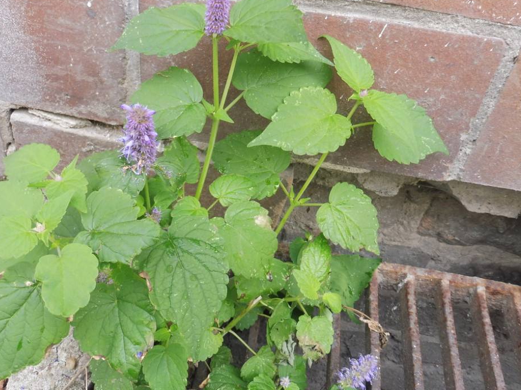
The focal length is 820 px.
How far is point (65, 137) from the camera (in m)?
0.645
